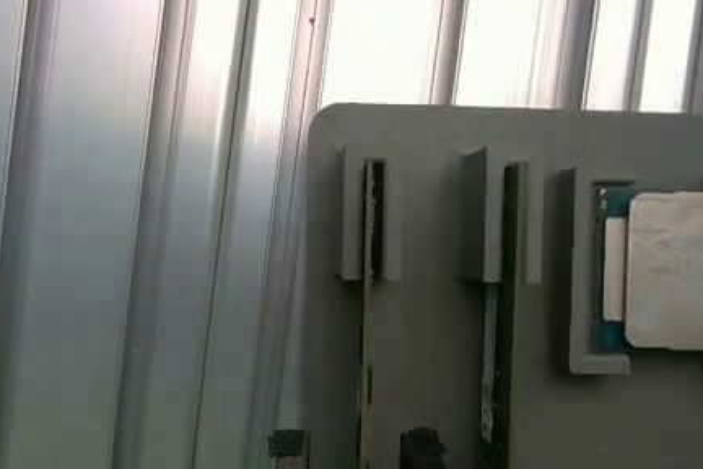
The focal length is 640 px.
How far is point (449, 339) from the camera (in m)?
0.186
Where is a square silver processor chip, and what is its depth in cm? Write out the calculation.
Position in the image: (700, 248)
Opposite edges: (699, 349), (702, 193)
Size in the image = sqrt((702 - 699)**2 + (349 - 193)**2) = 156 px
Physical size ~ 4.3 cm
Distance = focal length * physical size / size in the image = 640 * 4.3 / 156 = 17.6 cm
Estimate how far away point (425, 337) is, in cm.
18.6
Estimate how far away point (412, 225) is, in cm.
18.5
